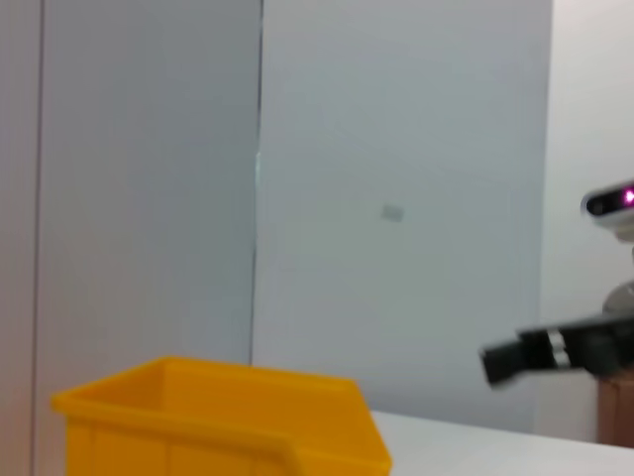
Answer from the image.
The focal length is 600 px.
Input: What is the depth value of pixel column 110, row 343 in m?
Output: 0.593 m
Input: What is the depth value of pixel column 14, row 26 in m?
Output: 0.480 m
Input: What is the depth value of pixel column 419, row 197 in m?
Output: 0.833 m
Input: What is the depth value of pixel column 231, row 176 in m?
Output: 0.806 m
Input: What is the depth value of pixel column 112, row 231 in m?
Output: 0.590 m
Input: What is the depth value of pixel column 578, row 42 in m?
Output: 2.239 m
Input: What's the depth to pixel column 223, row 63 in m?
Output: 0.778 m
